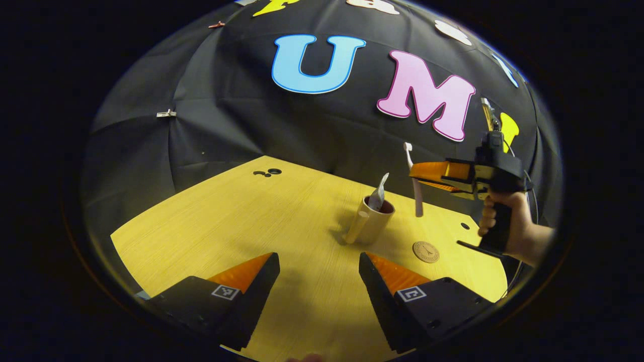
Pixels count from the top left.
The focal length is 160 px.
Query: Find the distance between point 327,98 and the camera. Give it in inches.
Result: 18.5 in
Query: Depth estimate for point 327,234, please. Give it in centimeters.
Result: 34.2 cm
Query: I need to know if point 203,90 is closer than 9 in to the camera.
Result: no
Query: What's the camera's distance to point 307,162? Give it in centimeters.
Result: 65.3 cm
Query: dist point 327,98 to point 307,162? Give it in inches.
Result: 11.8 in
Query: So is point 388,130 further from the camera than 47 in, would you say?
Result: no
